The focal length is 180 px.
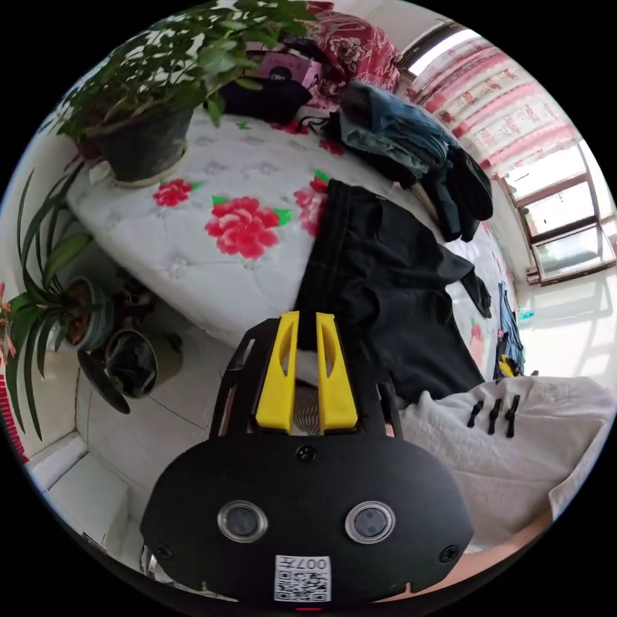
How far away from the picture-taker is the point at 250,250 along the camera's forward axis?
248 mm

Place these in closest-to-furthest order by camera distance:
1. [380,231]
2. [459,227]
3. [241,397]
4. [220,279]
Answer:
[241,397]
[220,279]
[380,231]
[459,227]

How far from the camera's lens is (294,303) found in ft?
0.855

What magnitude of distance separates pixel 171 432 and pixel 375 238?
4.041 ft

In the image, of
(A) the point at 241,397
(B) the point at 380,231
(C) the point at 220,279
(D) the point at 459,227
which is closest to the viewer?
(A) the point at 241,397

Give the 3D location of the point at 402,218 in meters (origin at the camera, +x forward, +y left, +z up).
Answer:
(0.351, -0.211, 0.218)

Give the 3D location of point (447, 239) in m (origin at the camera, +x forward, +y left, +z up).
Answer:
(0.496, -0.481, 0.259)

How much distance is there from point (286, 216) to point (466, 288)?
0.672m

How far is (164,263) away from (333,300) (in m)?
0.254

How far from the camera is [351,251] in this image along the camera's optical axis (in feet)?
0.952

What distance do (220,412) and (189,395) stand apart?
3.243 feet

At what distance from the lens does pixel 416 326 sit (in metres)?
0.349

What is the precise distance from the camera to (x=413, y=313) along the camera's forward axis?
1.136 feet

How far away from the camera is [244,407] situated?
2.49 inches

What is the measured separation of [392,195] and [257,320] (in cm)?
48.9

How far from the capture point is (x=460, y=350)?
0.428 metres

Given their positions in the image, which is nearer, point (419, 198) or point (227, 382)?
point (227, 382)

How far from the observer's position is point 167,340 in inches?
26.15

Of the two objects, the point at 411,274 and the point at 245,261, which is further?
the point at 411,274

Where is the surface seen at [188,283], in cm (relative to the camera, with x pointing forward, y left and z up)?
(21.0, 16.4, 4.1)

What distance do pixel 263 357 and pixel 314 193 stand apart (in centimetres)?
34.2

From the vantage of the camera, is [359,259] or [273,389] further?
[359,259]

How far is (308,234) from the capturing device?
0.291 m
